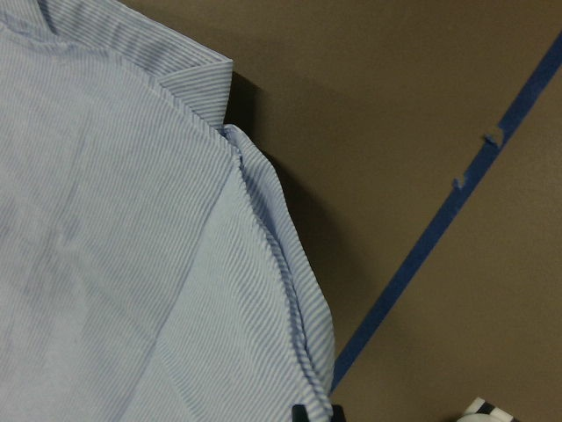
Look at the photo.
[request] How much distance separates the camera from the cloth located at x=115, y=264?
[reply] It's 268 millimeters away.
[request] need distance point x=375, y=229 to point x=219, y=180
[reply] It comes to 101 millimeters.
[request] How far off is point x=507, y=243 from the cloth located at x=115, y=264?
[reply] Just about 245 millimeters.
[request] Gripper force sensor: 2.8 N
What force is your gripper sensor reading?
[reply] My gripper force sensor reads 2.8 N.
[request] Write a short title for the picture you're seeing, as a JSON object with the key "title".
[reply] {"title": "Striped Blue Fabric Beside a Line of Blue Tape"}
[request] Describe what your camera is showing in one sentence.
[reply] A light blue, finely striped piece of fabric lies on a brown surface, with a strip of dark blue tape running diagonally beside it and a small black-and-white item at the bottom edge.
